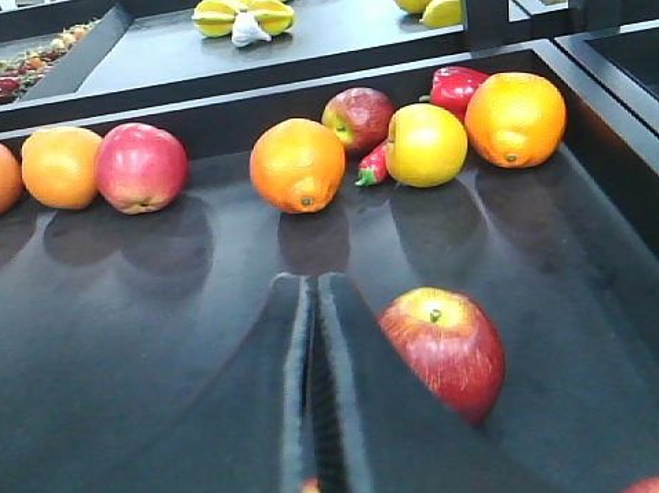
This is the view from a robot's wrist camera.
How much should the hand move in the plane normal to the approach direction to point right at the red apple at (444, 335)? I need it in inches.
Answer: 3.0 inches to the right; 6.2 inches down
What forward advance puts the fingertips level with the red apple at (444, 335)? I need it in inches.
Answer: approximately 8.5 inches
